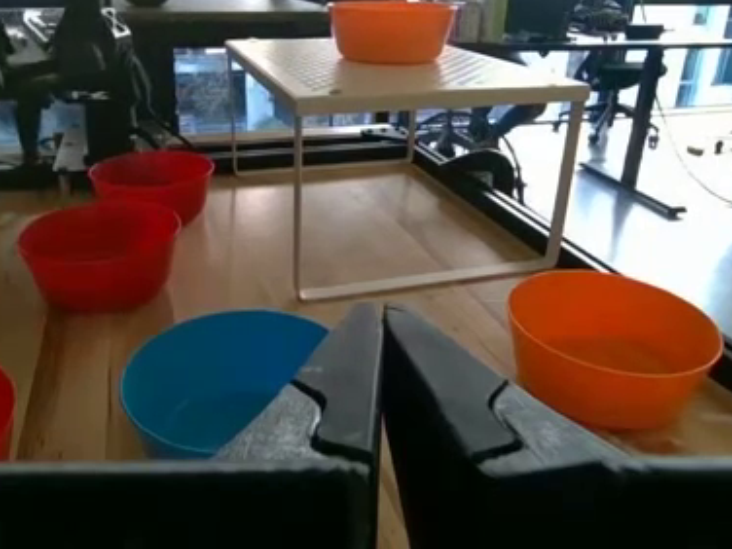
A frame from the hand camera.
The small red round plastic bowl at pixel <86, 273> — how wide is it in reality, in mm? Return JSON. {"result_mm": 102}
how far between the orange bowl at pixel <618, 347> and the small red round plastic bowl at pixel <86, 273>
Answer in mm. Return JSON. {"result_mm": 356}
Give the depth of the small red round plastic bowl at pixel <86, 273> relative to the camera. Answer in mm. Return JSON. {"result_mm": 440}
